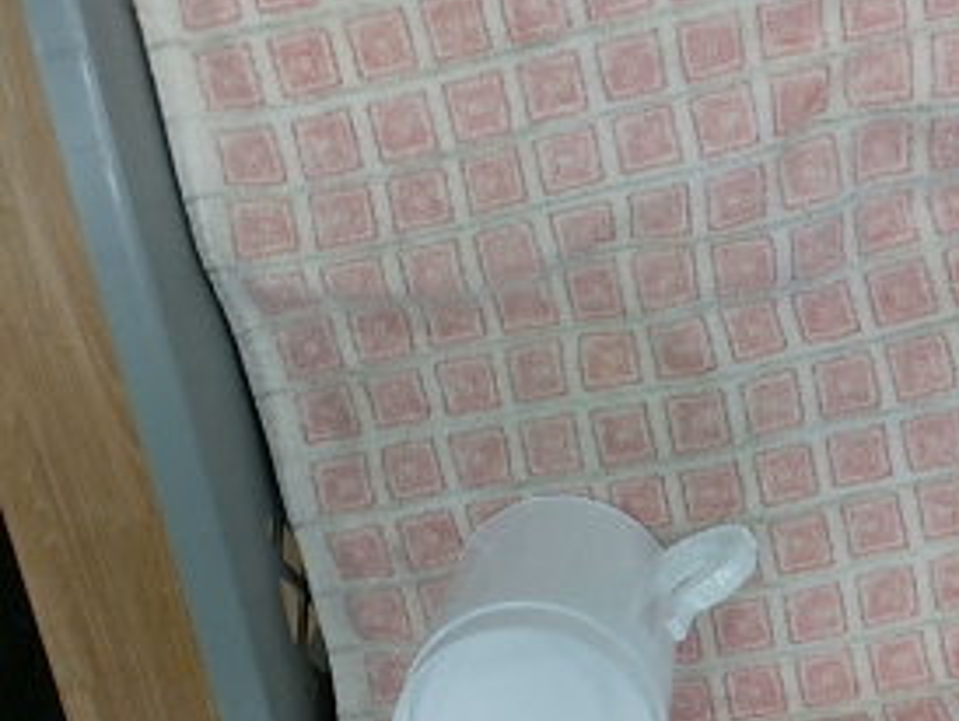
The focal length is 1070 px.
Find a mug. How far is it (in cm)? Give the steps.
Pixel: (533, 705)
Edges: (442, 608), (666, 706)
Apparent size = √((666 − 442)² + (706 − 608)²) = 244 px
Physical size ≈ 6.1 cm
Depth = focal length × physical size ÷ apparent size = 1070 × 6.1 ÷ 244 = 26.8 cm
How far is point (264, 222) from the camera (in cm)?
30.6
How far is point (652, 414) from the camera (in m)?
0.31
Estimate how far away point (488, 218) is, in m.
0.30
